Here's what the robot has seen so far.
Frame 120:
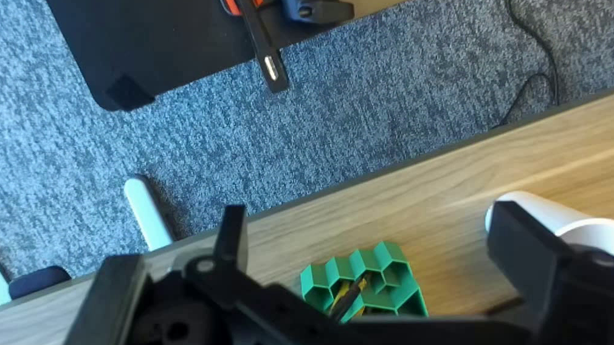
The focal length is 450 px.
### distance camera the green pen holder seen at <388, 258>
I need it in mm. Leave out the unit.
421

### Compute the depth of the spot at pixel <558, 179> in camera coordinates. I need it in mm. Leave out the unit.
443

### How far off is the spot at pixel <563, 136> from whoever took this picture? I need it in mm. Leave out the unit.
431

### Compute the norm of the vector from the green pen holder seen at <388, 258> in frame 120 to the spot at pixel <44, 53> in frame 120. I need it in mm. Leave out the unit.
1076

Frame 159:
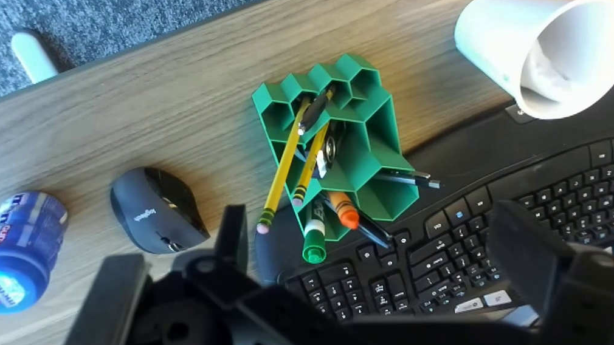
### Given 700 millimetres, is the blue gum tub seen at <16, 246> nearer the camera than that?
Yes

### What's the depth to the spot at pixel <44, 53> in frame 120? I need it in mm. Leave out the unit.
1102

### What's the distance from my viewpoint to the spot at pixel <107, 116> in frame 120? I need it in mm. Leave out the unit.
1150

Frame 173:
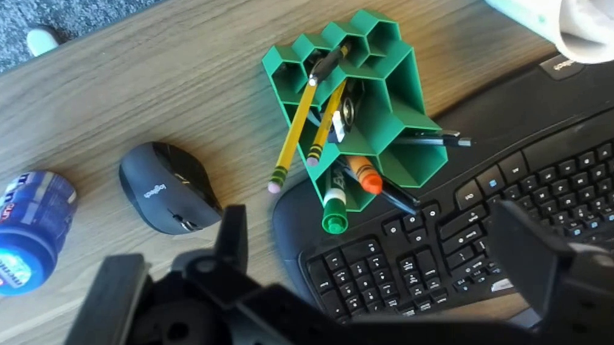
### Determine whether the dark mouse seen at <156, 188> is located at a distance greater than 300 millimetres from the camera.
Yes

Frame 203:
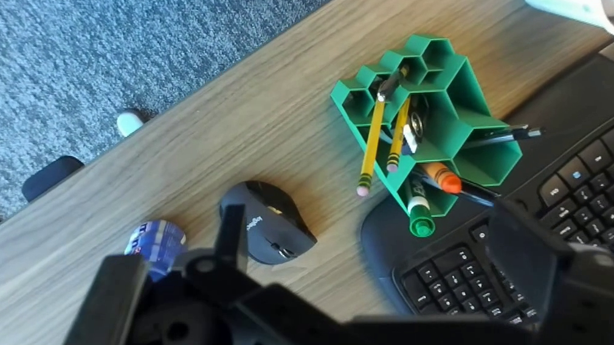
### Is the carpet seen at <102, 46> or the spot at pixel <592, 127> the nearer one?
spot at pixel <592, 127>

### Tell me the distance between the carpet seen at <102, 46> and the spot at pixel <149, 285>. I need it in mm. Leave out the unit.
1120

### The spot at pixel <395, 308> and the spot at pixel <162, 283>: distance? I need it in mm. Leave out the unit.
460

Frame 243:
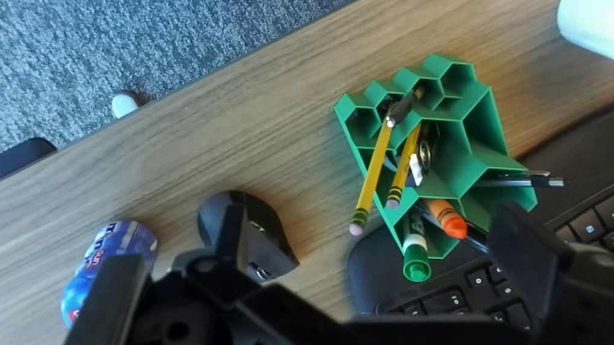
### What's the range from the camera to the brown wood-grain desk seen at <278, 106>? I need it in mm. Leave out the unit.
375

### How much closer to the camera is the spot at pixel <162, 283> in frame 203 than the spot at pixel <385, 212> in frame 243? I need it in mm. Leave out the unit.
230

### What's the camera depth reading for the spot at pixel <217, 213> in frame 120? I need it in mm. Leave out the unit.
1250

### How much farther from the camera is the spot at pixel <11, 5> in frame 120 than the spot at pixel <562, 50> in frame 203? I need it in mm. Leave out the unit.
639

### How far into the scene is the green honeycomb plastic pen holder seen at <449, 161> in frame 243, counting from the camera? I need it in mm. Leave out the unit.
346

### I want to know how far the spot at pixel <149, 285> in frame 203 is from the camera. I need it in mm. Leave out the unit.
108

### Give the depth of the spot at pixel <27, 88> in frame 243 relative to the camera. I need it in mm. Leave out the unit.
1068

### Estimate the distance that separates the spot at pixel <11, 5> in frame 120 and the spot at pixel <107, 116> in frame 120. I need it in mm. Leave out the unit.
344

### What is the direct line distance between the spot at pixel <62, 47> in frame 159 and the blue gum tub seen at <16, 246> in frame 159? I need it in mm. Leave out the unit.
855

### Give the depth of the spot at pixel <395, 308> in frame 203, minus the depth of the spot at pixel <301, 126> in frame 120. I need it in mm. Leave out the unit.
-659

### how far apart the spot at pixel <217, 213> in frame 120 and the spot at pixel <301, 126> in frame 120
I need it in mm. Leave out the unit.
342

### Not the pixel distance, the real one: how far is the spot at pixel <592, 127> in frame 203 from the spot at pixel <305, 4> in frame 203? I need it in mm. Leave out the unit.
815

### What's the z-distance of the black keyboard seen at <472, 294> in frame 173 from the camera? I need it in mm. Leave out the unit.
494

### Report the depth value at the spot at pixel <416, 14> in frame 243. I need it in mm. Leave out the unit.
356

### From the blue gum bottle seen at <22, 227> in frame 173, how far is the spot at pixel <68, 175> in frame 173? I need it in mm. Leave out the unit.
86

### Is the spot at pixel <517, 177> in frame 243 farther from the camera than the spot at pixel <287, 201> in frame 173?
No

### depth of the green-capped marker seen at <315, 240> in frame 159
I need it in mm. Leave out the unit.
351

